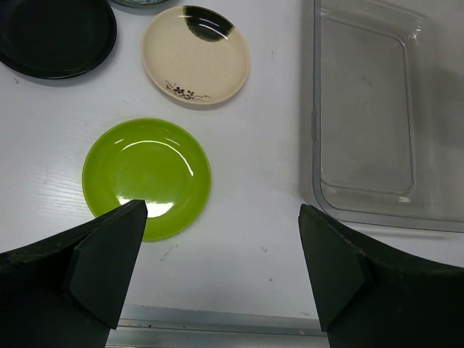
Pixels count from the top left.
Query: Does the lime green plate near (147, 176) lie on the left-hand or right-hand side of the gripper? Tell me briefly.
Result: Hmm, left.
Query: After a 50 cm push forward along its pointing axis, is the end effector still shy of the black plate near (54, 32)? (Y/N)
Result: N.
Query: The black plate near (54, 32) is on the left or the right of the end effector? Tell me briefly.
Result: Left for the black plate near (54, 32).
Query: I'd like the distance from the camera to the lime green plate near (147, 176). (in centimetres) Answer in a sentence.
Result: It's 35.7 cm away.
